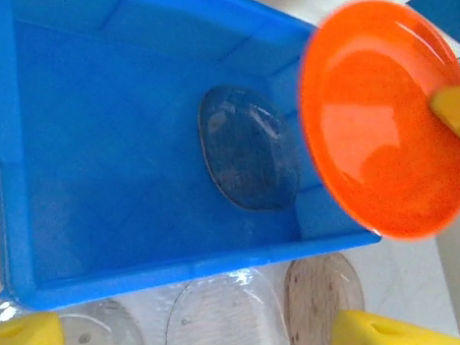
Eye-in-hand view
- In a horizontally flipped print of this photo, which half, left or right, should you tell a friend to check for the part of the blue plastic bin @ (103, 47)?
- Right
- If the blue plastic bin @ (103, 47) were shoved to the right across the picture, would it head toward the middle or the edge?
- The middle
